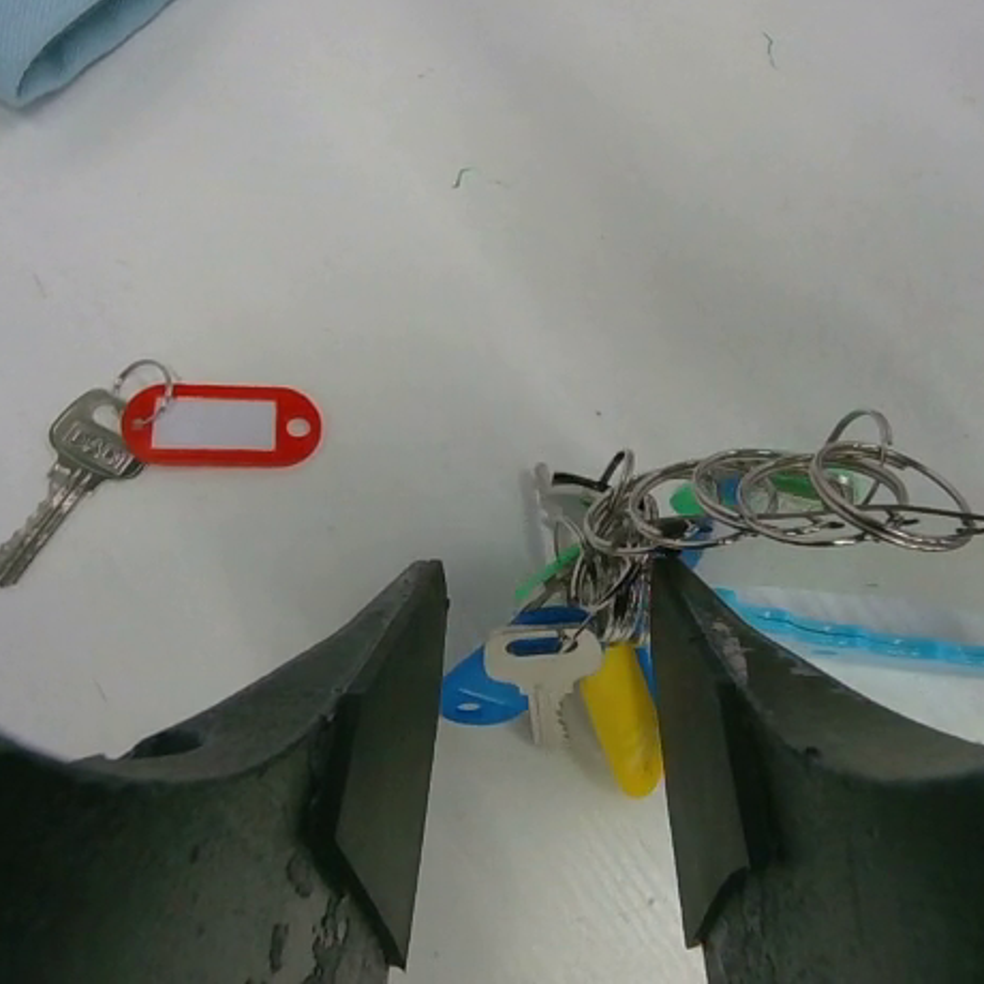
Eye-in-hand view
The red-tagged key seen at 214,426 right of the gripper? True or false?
False.
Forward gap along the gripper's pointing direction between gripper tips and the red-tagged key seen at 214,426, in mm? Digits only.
65
